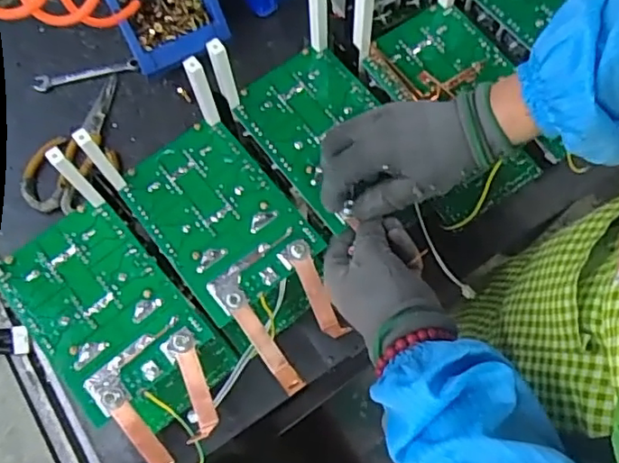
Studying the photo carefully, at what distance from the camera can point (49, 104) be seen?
2.272 ft

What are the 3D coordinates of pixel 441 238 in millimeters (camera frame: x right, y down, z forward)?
(135, 7, 596)

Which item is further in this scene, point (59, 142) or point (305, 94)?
point (59, 142)

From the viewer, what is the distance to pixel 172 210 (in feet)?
1.65

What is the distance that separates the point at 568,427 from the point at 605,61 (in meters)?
0.24

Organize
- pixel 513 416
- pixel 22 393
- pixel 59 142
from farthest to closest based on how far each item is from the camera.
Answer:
pixel 59 142, pixel 22 393, pixel 513 416

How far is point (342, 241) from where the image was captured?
491 millimetres

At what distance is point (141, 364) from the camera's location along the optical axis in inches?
18.07

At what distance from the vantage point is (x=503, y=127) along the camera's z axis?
0.42 meters

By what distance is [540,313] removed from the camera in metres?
0.45

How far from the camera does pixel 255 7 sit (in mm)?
716

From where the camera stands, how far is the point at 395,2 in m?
0.64

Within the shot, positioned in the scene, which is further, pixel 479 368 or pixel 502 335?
pixel 502 335

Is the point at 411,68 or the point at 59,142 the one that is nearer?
the point at 411,68

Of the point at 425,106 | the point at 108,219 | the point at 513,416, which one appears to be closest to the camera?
the point at 513,416

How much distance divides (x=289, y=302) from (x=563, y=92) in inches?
12.05

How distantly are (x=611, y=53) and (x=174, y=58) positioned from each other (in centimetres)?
47.0

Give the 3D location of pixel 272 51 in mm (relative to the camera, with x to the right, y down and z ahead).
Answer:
(-45, -216, 701)

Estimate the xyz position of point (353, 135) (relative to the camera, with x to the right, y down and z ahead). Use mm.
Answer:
(34, -75, 457)

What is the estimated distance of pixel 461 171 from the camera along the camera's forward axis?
438 millimetres

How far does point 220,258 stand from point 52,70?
0.39 metres

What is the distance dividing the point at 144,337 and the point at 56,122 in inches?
13.55

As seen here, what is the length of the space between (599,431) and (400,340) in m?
0.14
